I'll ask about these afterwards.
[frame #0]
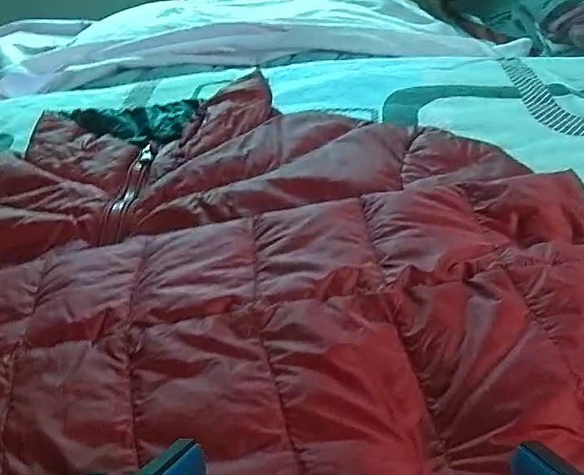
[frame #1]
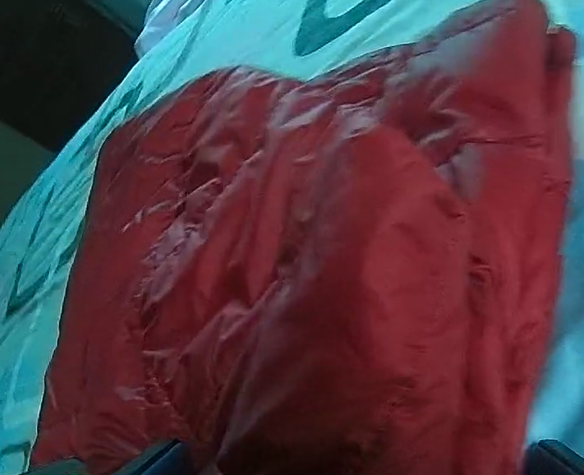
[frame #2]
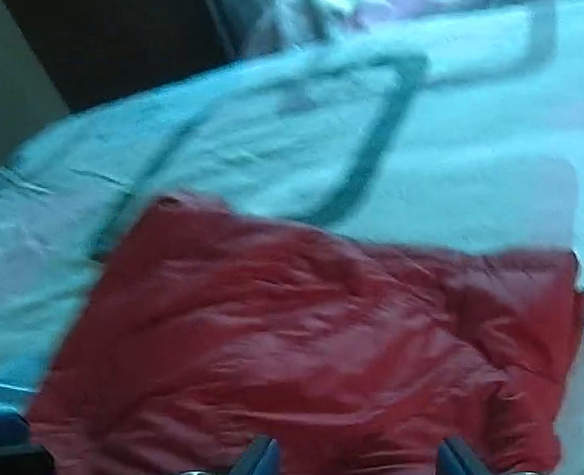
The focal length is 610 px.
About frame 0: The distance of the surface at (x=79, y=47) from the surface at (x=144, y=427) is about 25.6 inches.
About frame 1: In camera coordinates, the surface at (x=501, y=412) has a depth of 4.5 inches.
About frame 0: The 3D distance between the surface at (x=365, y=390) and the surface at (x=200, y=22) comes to 25.5 inches.
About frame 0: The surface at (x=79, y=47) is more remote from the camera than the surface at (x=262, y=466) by 21.2 inches.
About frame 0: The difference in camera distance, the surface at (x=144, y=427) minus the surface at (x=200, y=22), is -21.3 inches.
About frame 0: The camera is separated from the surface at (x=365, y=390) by 8.4 inches.
